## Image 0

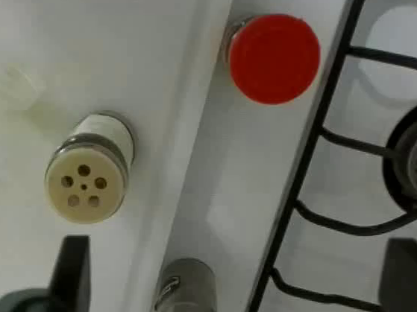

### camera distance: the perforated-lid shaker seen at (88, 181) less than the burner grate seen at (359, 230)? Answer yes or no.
Yes.

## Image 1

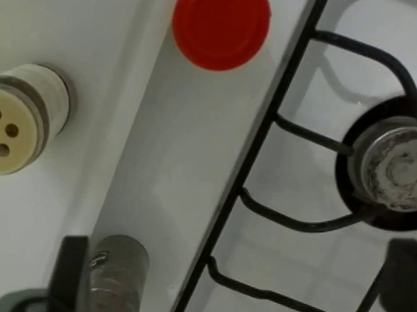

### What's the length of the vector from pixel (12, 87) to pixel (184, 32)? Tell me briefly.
Best guess: 0.083 m.

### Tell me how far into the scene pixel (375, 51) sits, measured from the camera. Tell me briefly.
I'd say 0.345 m.

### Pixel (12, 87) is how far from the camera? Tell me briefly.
Depth: 0.238 m.

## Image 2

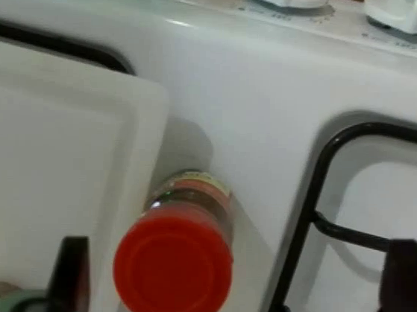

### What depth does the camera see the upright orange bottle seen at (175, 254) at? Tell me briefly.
I'd estimate 0.200 m.

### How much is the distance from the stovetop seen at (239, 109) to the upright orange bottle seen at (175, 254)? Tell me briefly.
Around 0.124 m.

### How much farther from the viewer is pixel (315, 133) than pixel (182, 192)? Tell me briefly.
The gap is 0.052 m.

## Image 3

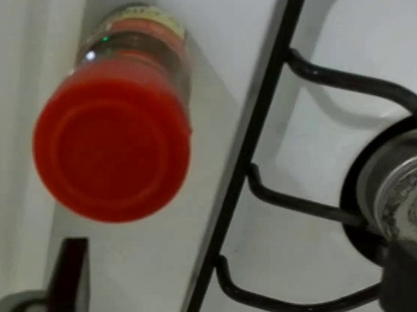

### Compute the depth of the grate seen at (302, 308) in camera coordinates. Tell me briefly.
It's roughly 0.283 m from the lens.

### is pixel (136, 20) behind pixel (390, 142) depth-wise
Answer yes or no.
No.

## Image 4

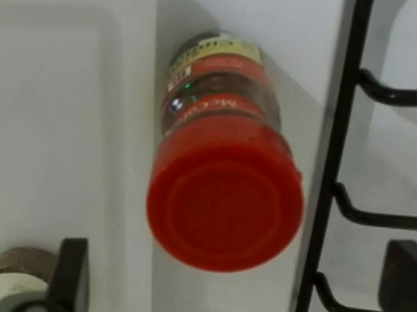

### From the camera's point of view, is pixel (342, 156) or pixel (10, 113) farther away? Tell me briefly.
Looks like pixel (342, 156).

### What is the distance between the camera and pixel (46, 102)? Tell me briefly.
Somewhere near 0.218 m.

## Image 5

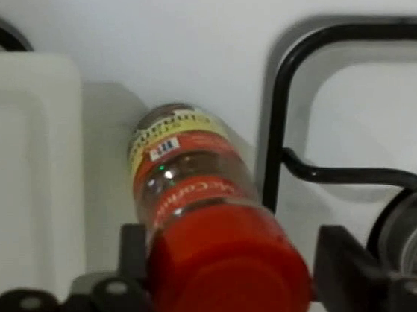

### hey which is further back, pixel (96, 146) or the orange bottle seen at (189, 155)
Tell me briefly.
Pixel (96, 146).

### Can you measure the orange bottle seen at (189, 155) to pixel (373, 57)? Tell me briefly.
It's about 0.112 m.

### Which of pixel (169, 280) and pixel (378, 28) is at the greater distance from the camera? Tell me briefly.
Pixel (378, 28), it's more distant.

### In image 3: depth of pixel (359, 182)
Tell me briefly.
I'd say 0.300 m.

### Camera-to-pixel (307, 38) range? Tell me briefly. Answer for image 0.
Depth: 0.287 m.

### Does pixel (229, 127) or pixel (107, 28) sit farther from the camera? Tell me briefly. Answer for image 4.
Pixel (107, 28) is deeper.

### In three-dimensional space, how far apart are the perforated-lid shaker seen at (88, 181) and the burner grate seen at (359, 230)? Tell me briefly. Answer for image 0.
I get 0.240 m.

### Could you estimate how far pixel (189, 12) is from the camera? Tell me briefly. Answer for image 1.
Roughly 0.259 m.

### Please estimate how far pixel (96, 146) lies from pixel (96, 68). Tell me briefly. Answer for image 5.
Approximately 0.036 m.

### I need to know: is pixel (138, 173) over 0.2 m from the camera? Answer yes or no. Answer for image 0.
Yes.

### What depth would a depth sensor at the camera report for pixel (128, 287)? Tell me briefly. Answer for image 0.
0.389 m, roughly.

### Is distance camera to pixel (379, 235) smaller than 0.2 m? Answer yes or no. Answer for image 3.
No.

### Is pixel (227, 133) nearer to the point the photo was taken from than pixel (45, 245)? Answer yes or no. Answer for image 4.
Yes.

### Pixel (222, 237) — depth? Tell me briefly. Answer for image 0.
Roughly 0.427 m from the viewpoint.

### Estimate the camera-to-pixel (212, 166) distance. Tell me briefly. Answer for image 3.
Estimated at 0.279 m.

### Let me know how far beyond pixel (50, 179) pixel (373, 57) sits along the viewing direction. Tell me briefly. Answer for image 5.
Just about 0.052 m.

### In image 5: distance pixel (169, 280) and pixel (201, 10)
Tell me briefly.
0.130 m or so.

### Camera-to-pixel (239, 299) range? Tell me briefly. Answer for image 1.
The camera is 0.424 m from pixel (239, 299).

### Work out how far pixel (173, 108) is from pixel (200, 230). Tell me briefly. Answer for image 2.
My estimate is 0.119 m.

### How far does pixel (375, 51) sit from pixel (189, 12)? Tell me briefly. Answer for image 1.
They're about 0.137 m apart.

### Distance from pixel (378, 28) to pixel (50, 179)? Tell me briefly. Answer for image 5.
About 0.148 m, straight-line.

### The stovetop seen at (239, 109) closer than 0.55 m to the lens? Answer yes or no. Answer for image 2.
Yes.

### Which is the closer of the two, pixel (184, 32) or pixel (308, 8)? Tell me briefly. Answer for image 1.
That would be pixel (184, 32).

